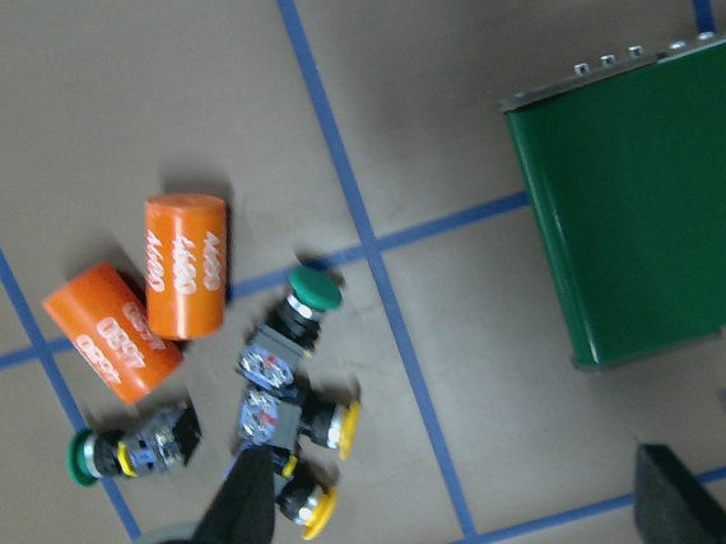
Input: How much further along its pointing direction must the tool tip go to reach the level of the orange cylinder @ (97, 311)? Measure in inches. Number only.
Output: 7.6
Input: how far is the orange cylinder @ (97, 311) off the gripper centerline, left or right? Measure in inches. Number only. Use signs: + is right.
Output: -7.9
